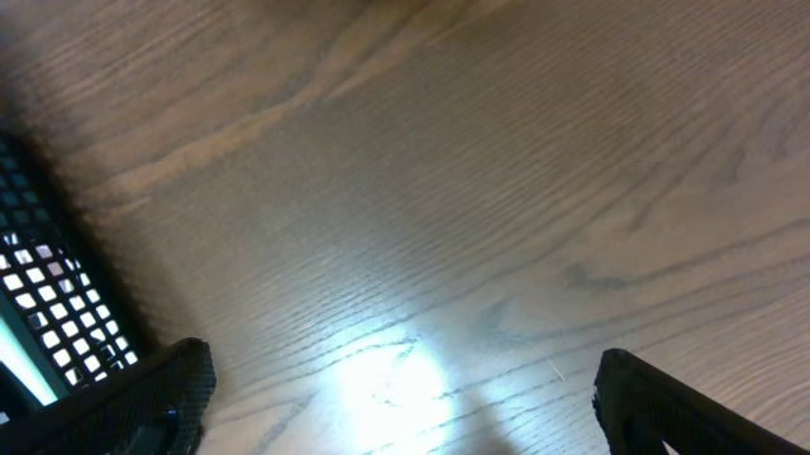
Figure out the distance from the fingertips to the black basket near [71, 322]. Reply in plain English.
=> The black basket near [71, 322] sits 9.7 inches from the gripper's fingertips.
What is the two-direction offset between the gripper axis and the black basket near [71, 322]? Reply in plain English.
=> In the gripper's frame, pointing the fingers straight at the black basket near [71, 322] calls for a shift of 7.8 inches to the left and 3.3 inches down.
